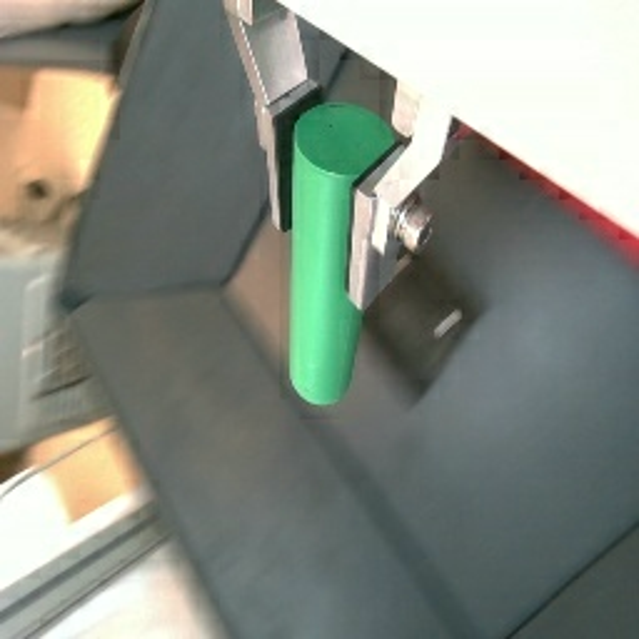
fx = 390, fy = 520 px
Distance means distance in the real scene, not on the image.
### Length of the straight line joining point [375, 245] and point [358, 585]? A rough figure will do.
17 inches.

### Which is nearer to us in this shot, point [323, 580] or point [93, 323]?
Point [323, 580].

### Report the depth value at point [375, 245]. A rough figure will do.
5 inches.

### How far does the camera sit from point [280, 330]? A rough figure will do.
22 inches.

